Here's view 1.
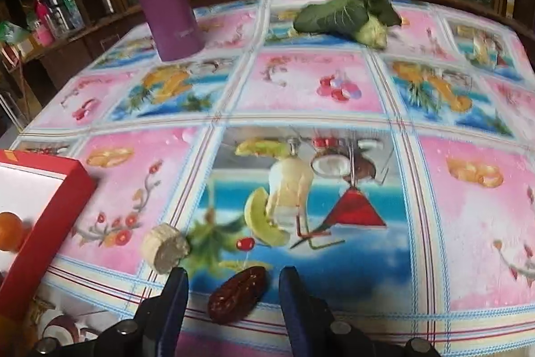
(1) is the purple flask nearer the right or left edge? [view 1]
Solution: left
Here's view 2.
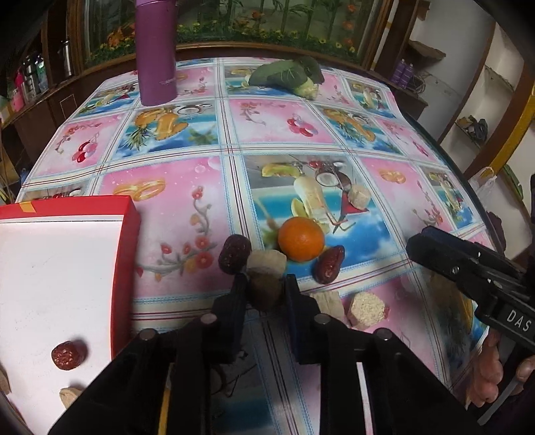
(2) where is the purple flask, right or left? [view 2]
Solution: left
